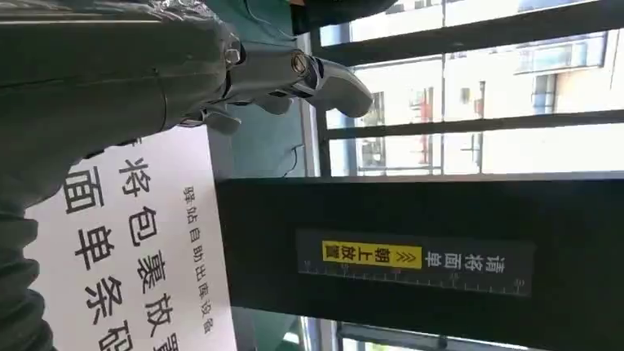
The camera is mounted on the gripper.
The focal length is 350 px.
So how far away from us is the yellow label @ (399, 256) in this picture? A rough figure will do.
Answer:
27cm.
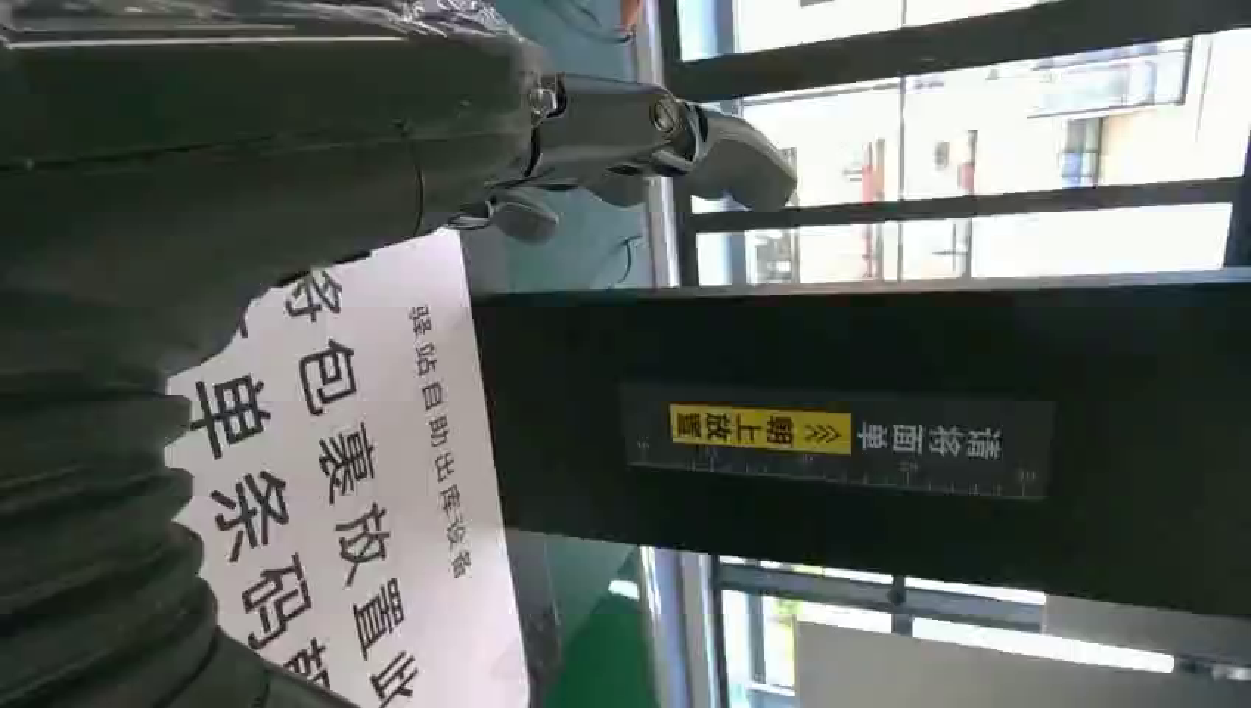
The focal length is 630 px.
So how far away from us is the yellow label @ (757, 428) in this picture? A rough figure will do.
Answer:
28cm.
